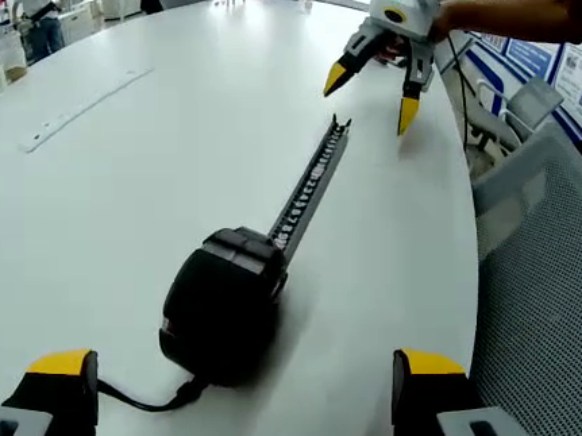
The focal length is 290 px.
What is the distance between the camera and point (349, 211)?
0.278 meters

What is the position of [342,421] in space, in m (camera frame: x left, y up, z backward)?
(-0.040, -0.139, -0.158)

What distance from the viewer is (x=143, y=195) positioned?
254 millimetres

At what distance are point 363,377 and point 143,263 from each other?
19.4 centimetres

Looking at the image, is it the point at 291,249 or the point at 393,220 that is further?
the point at 393,220

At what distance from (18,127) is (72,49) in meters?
0.550

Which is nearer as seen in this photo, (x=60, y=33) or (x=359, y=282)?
(x=359, y=282)

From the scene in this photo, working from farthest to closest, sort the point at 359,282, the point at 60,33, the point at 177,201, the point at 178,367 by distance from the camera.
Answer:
the point at 60,33 → the point at 177,201 → the point at 359,282 → the point at 178,367

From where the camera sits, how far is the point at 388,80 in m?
0.551

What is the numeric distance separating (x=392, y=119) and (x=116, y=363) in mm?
471

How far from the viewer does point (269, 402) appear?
0.159m

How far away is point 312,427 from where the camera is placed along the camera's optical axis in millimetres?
153

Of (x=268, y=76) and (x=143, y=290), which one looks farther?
(x=268, y=76)

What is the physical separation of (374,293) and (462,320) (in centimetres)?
9.7

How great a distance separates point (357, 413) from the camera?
163 millimetres

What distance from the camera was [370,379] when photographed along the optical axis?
0.591ft

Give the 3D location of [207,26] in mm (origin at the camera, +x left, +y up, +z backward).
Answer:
(245, 613, -729)

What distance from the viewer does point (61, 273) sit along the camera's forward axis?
0.185 meters

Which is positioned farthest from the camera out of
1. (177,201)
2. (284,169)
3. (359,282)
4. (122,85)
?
(122,85)

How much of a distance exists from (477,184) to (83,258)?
0.469 metres

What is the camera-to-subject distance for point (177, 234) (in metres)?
0.232

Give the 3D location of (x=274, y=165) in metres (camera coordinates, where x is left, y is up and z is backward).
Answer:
(0.017, 0.057, -0.306)

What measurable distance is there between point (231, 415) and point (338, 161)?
0.900 feet
